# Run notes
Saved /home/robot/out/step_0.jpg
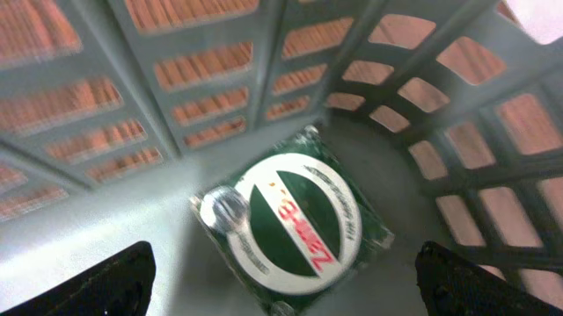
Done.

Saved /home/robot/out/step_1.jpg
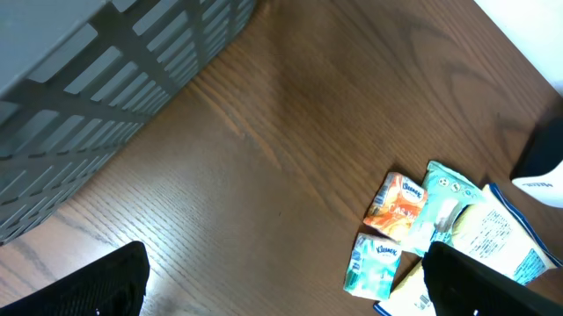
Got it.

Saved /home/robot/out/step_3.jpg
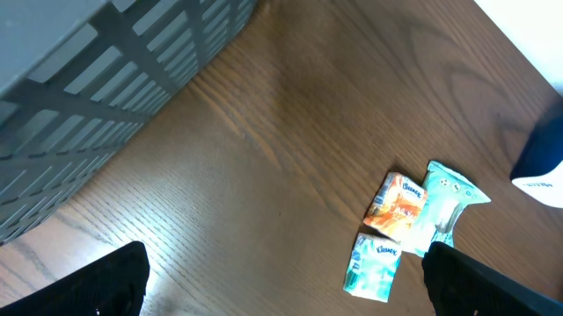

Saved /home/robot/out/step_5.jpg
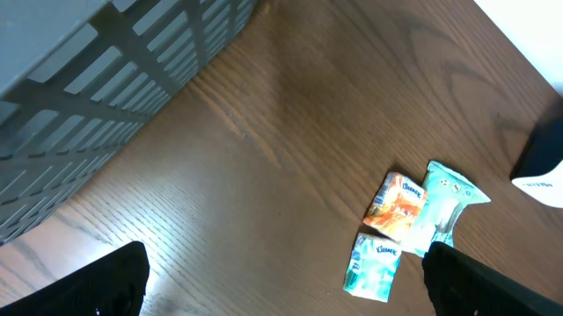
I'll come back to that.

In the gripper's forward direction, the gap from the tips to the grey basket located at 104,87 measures 70mm.
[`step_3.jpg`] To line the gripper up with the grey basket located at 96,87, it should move 87mm left and 43mm up.
